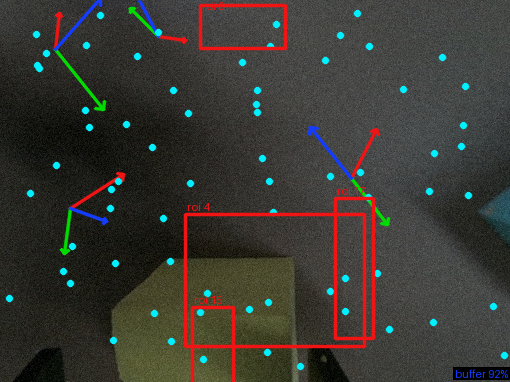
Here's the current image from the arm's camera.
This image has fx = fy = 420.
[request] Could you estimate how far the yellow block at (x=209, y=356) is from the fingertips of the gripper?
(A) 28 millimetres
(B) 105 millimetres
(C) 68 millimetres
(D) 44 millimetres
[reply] (D) 44 millimetres
